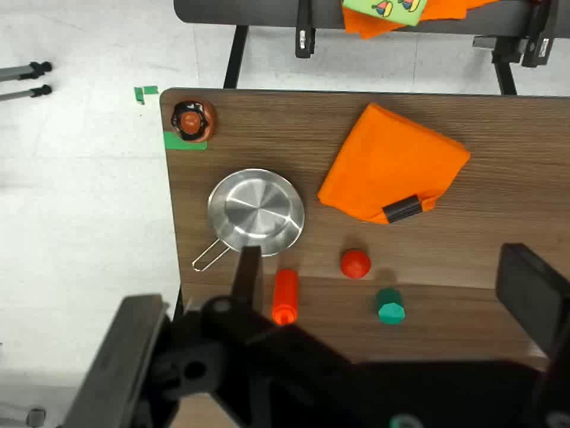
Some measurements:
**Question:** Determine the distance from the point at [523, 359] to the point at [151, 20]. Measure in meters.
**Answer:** about 1.207 meters

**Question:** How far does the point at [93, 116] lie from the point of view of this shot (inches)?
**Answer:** about 53.5 inches

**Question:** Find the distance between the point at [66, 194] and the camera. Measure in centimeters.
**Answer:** about 149.2 centimeters

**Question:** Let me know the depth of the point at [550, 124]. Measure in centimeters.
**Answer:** about 55.7 centimeters

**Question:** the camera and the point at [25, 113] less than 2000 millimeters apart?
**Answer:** yes

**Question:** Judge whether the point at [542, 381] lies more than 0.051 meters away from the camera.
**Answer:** yes

